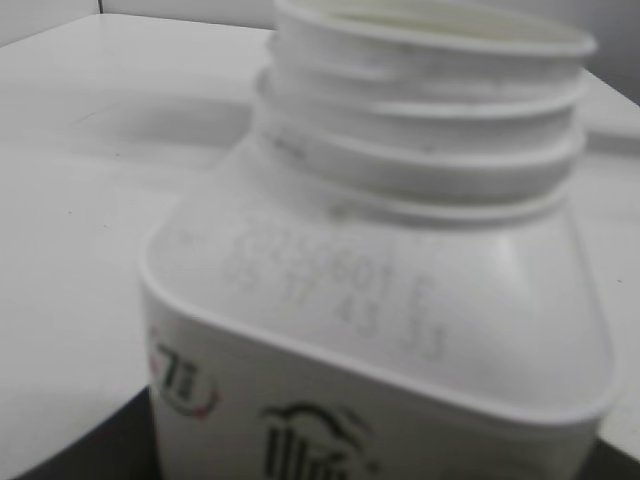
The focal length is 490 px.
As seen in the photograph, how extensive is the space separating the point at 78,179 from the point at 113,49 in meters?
0.254

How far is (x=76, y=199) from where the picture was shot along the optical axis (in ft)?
0.877

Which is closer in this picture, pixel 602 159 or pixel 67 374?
pixel 67 374

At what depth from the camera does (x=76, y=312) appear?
201 millimetres

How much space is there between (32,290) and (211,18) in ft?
1.538

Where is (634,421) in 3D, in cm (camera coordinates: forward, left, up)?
(18.5, -11.8, -7.4)

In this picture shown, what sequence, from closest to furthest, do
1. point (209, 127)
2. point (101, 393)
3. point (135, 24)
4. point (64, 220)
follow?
1. point (101, 393)
2. point (64, 220)
3. point (209, 127)
4. point (135, 24)

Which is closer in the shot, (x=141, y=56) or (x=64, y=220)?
(x=64, y=220)

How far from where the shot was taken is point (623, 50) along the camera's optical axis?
0.567 meters

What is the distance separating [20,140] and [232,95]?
15.6 cm

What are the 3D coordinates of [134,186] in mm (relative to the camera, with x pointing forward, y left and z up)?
(281, 105, 21)

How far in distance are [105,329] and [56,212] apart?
9.3 cm

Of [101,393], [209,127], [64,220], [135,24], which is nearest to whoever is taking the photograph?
[101,393]

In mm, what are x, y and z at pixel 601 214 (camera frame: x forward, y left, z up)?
(307, -174, 6)

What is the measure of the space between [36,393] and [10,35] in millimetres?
429

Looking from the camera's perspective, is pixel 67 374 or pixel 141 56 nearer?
pixel 67 374

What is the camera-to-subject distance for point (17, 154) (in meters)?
0.302

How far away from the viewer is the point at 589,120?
42.8 centimetres

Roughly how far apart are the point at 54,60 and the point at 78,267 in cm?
31.1

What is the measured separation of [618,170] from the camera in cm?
35.5

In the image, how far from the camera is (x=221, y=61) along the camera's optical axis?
1.540 feet

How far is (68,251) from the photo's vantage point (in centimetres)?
23.1

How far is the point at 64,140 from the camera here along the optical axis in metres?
0.322
